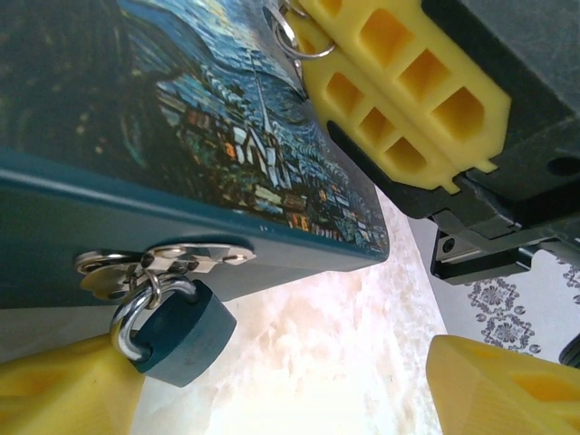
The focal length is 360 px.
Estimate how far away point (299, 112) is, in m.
0.093
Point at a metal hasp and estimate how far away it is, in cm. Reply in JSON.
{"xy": [168, 258], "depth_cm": 6.0}
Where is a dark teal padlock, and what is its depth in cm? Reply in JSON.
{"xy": [182, 336], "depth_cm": 7.8}
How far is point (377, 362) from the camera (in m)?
0.271
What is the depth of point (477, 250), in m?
0.112
